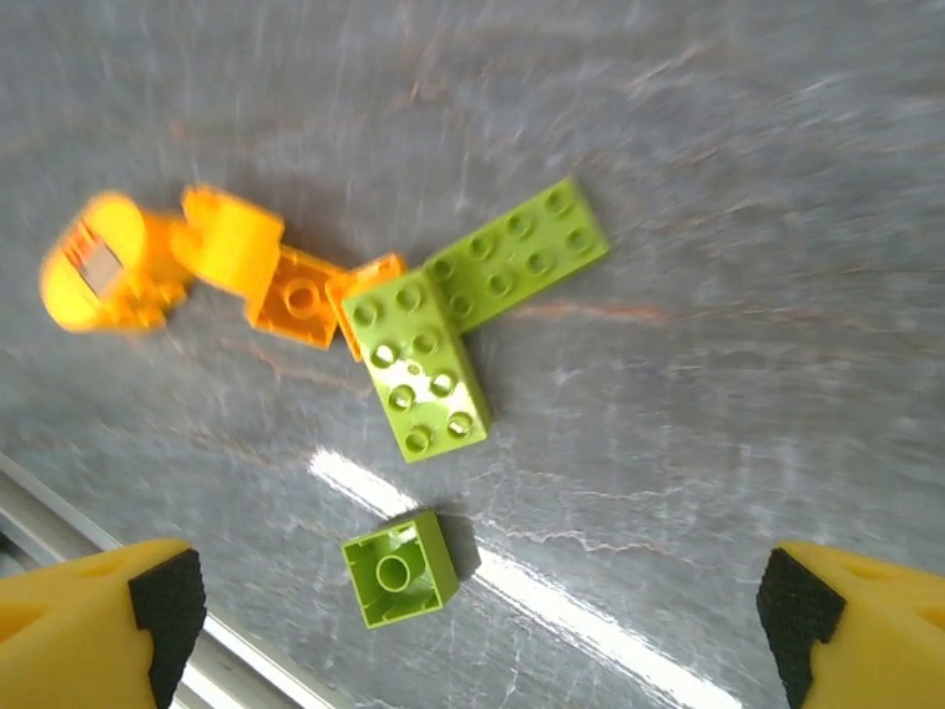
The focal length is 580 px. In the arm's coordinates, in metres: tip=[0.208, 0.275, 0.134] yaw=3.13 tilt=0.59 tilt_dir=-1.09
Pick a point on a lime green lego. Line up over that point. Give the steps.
Lime green lego: at (550, 237)
Spot straight below the gripper: (582, 465)
Offset right in the image ≈ -0.010 m
Offset up in the image ≈ 0.083 m
Image right, in the arm's axes = (cos(yaw), sin(yaw)) = (cos(3.13), sin(3.13)) = (-1.000, 0.012)
Image up, in the arm's axes = (-sin(yaw), cos(yaw)) = (-0.012, -1.000)
Move = offset right × image right + offset up × image up = -0.010 × (-1.000, 0.012) + 0.083 × (-0.012, -1.000) = (0.009, -0.083) m
Target = tip + move = (0.208, 0.275) + (0.009, -0.083) = (0.217, 0.192) m
Distance to move = √(0.009² + (-0.083)²) = 0.083 m
Lined up to begin with (within 0.02 m)? 0.083 ≥ 0.02, so no
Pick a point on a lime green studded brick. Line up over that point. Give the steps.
Lime green studded brick: at (411, 346)
Spot straight below the gripper: (582, 465)
Offset right in the image ≈ -0.053 m
Offset up in the image ≈ 0.042 m
Image right, in the arm's axes = (cos(yaw), sin(yaw)) = (cos(3.13), sin(3.13)) = (-1.000, 0.012)
Image up, in the arm's axes = (-sin(yaw), cos(yaw)) = (-0.012, -1.000)
Move = offset right × image right + offset up × image up = -0.053 × (-1.000, 0.012) + 0.042 × (-0.012, -1.000) = (0.052, -0.043) m
Target = tip + move = (0.208, 0.275) + (0.052, -0.043) = (0.260, 0.232) m
Distance to move = √(0.052² + (-0.043)²) = 0.067 m
Lined up to begin with (within 0.02 m)? 0.067 ≥ 0.02, so no
